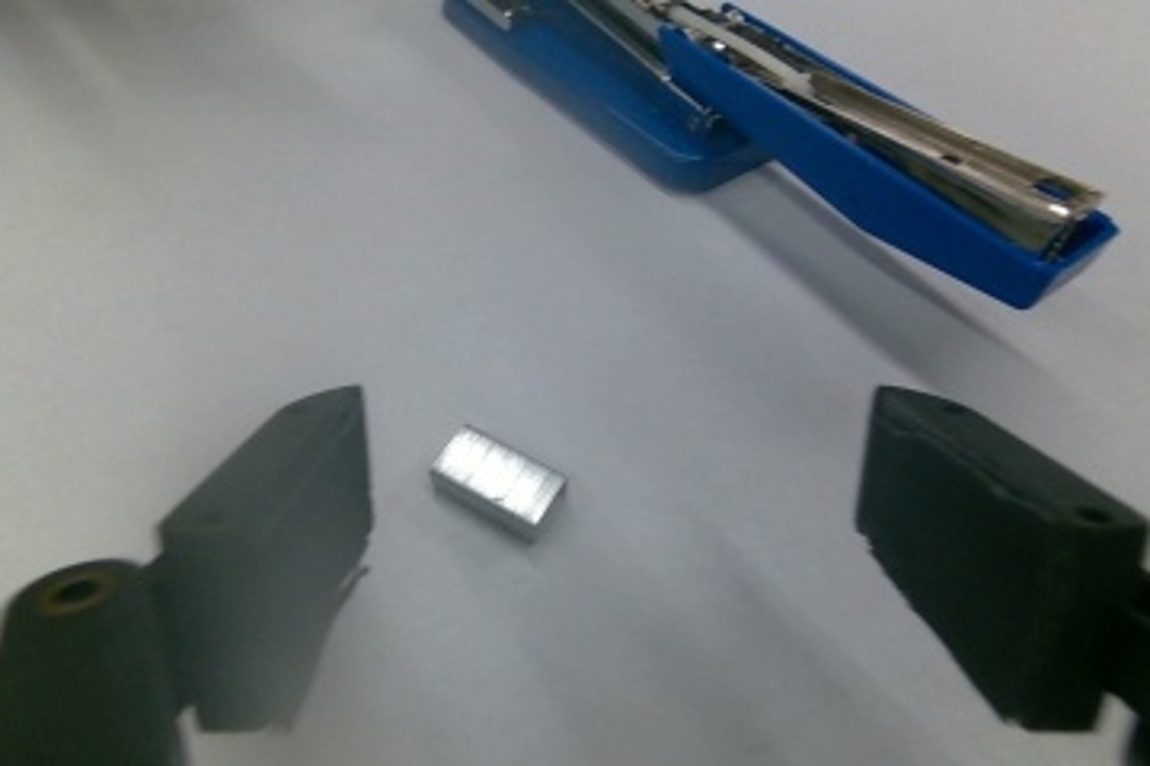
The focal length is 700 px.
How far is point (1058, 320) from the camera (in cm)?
16.8
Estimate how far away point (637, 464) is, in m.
0.144
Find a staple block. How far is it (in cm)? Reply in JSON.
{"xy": [499, 480], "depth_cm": 13.6}
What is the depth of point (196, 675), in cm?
6.3
